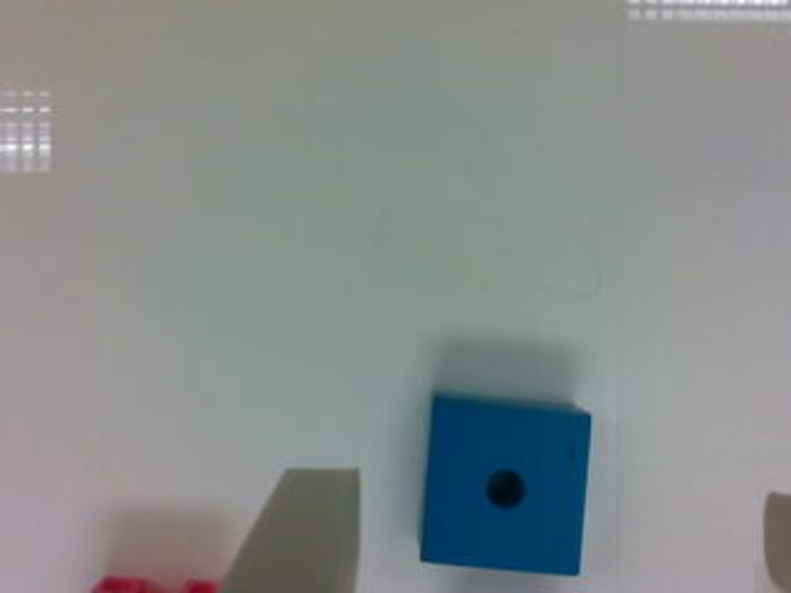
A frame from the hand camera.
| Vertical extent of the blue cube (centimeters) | 2.9 |
